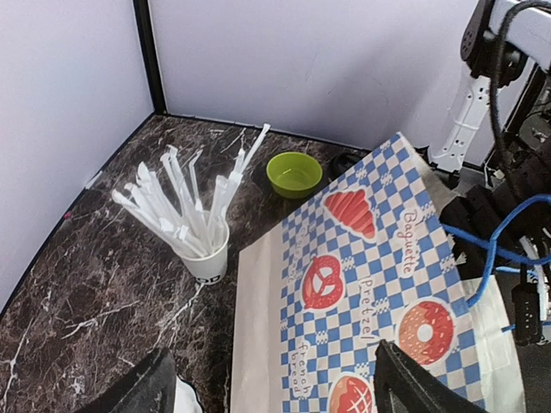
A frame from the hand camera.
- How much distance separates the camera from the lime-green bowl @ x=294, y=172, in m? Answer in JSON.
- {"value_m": 0.639}
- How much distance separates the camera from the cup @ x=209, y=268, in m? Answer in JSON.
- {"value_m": 0.433}
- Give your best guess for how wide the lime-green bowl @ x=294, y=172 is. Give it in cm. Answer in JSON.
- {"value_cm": 11.1}
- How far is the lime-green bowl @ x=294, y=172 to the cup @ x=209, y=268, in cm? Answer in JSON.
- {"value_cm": 30.3}
